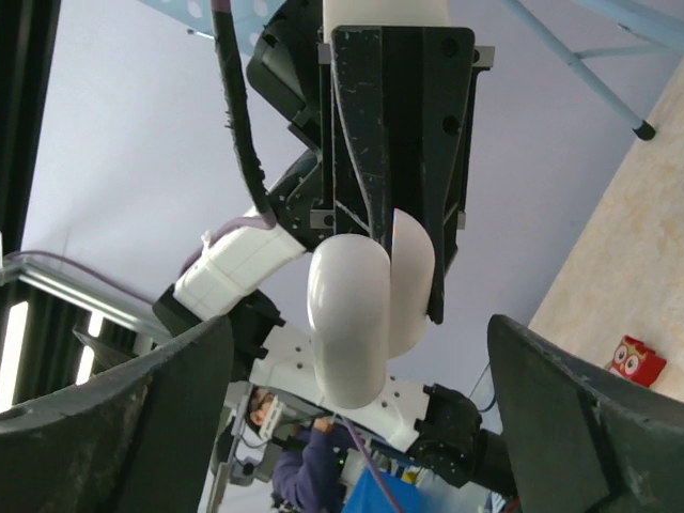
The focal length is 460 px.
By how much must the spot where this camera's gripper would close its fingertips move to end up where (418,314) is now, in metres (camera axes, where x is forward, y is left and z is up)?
(0.012, -0.021, 0.001)

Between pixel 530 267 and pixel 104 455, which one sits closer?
pixel 104 455

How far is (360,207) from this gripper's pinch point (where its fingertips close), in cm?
7.6

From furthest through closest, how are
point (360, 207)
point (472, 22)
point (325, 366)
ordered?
point (472, 22)
point (360, 207)
point (325, 366)

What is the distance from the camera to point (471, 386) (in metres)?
0.843

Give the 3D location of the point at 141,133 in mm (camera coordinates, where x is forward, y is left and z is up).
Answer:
(829, 348, 215)

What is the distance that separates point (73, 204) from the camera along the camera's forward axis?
906 millimetres

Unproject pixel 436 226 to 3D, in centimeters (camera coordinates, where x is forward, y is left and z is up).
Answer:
(17.1, -3.6, 1.1)

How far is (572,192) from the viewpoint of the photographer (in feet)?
2.299

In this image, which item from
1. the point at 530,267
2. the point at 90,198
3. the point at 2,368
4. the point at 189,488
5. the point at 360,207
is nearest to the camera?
the point at 189,488

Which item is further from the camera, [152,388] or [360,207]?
[360,207]

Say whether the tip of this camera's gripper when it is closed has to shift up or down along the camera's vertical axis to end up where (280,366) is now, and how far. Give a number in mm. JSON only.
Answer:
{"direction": "down", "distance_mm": 97}

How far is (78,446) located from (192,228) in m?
0.834

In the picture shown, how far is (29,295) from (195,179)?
7.873 feet

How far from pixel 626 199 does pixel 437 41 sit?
50.5cm

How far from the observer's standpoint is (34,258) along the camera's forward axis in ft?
3.139

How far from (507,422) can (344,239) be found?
0.067 metres

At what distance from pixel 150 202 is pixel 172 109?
0.578 ft

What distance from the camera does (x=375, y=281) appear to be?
0.128m

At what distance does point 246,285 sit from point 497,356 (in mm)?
332

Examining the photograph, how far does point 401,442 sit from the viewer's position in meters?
0.500

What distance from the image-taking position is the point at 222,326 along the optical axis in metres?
0.136

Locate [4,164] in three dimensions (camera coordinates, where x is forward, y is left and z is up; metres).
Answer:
(2.118, 1.476, 0.406)

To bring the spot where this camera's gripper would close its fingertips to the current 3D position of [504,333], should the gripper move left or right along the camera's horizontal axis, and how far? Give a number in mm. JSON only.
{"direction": "right", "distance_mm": 39}

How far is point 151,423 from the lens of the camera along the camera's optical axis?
0.091m

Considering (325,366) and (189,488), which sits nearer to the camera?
(189,488)

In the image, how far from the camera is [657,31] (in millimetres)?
372
